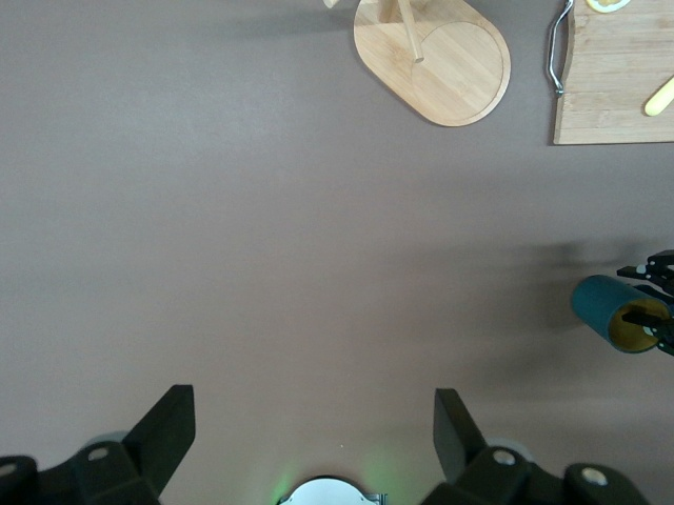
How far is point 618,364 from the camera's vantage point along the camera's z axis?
0.64 metres

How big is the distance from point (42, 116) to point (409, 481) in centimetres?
80.9

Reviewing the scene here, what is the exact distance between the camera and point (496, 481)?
3.82 inches

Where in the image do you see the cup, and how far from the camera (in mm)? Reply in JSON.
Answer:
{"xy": [614, 311], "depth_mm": 519}

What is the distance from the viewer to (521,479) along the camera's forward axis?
98 mm

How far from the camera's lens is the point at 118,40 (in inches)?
20.92

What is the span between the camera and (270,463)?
70.9 centimetres

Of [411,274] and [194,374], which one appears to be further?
[194,374]

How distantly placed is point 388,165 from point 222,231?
0.26 metres

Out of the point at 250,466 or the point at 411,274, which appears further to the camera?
the point at 250,466

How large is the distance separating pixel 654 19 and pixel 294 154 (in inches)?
18.82

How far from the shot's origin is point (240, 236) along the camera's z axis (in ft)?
1.97

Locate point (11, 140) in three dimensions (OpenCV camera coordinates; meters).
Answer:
(-0.462, -0.164, 0.568)

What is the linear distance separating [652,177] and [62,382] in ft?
3.15

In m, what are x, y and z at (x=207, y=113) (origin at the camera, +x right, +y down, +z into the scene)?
(-0.180, -0.197, 0.554)

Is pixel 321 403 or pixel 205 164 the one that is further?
pixel 321 403

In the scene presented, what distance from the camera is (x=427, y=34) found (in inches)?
20.23

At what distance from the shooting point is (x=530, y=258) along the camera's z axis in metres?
0.60
